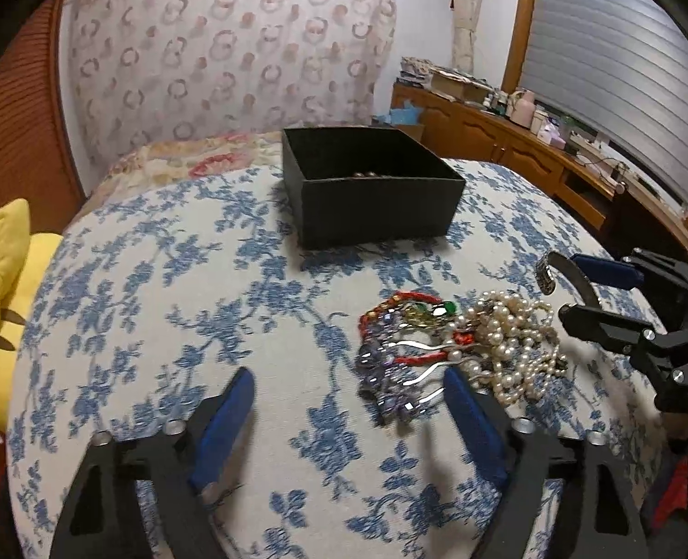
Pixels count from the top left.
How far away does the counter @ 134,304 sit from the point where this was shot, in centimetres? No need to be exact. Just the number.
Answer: 16
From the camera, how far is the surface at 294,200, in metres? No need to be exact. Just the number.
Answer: 0.21
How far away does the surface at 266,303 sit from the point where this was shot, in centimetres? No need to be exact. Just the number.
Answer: 17
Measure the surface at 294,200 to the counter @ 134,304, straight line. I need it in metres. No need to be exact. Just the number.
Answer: 0.14
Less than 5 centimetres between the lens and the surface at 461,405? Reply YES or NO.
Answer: NO
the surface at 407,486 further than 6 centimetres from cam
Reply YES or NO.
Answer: YES
